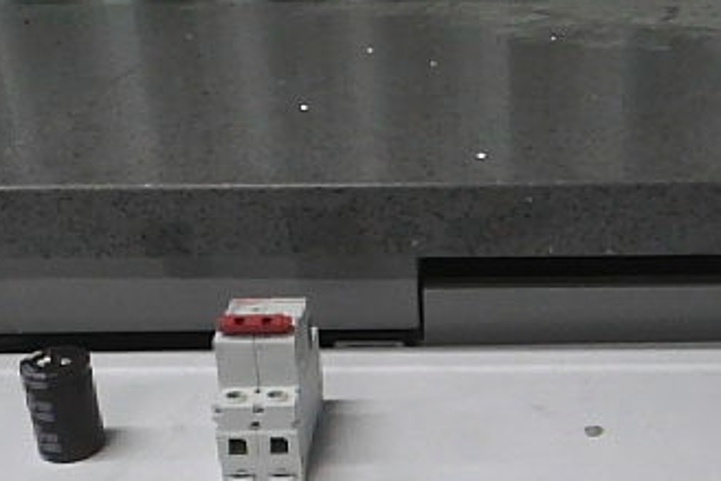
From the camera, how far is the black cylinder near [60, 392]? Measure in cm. Roughly 48.1 centimetres.
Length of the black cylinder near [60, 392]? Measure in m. around 0.052 metres
